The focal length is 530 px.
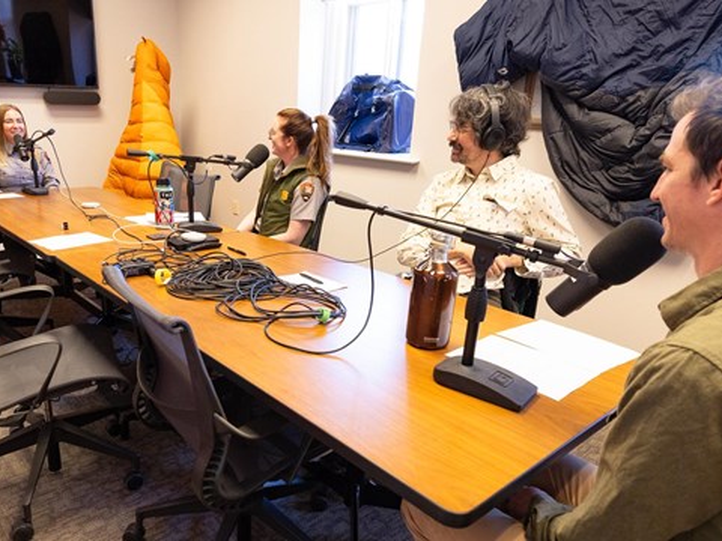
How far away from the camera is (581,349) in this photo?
131 centimetres

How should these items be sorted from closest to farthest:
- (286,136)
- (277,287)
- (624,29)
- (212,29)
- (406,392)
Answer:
(406,392), (277,287), (624,29), (286,136), (212,29)

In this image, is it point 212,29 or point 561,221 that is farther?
point 212,29

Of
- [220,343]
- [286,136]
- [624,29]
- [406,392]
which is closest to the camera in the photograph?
[406,392]

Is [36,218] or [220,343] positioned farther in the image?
[36,218]

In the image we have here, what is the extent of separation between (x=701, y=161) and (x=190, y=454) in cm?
192

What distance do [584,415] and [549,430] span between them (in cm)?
11

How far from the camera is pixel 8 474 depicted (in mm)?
1889

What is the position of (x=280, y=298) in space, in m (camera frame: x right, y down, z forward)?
(-0.24, 0.08, 1.60)

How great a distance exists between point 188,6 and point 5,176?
2297 millimetres

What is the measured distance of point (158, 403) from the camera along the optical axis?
138cm

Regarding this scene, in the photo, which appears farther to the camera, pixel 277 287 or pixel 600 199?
pixel 600 199

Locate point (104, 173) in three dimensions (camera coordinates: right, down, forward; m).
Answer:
(-2.25, -0.85, 4.85)

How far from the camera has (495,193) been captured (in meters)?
1.85

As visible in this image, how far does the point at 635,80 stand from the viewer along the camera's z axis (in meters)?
2.07

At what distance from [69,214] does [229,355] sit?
6.52ft

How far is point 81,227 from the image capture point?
2.47 meters

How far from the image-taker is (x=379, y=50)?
12.0 feet

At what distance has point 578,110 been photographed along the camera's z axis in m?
2.27

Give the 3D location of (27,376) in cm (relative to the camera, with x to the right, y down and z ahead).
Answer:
(-102, 33, 171)

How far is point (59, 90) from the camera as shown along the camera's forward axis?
14.5 ft

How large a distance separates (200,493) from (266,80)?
350 centimetres

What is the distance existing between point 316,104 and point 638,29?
2.40m
